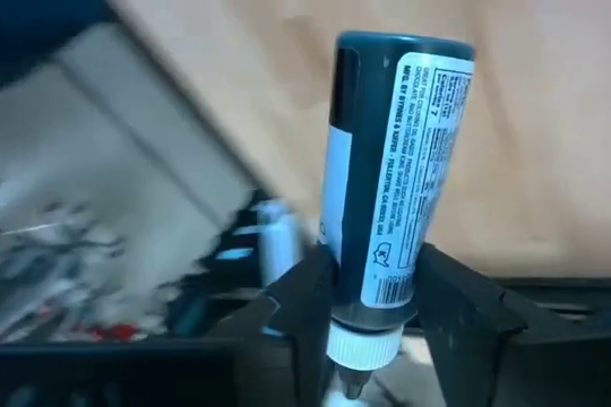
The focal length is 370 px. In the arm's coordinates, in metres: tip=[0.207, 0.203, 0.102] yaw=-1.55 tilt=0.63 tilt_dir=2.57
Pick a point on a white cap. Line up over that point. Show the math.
White cap: pixel (361, 351)
Where the gripper would land: (381, 265)
Error right in the picture ~ 0.003 m
Error up in the picture ~ -0.007 m
Picture right, in the arm's axes = (cos(yaw), sin(yaw)) = (cos(-1.55), sin(-1.55)) = (0.021, -1.000)
Picture up, in the arm's axes = (-sin(yaw), cos(yaw)) = (1.000, 0.021)
Move = error right * picture right + error up * picture up = 0.003 * (0.021, -1.000) + (-0.007) * (1.000, 0.021) = (-0.007, -0.003) m
Goal = tip + move = (0.207, 0.203) + (-0.007, -0.003) = (0.200, 0.200) m
Length of the move = sqrt((-0.007)**2 + (-0.003)**2) = 0.008 m
Lined up before the move (within 0.02 m)? 0.008 < 0.02, so yes
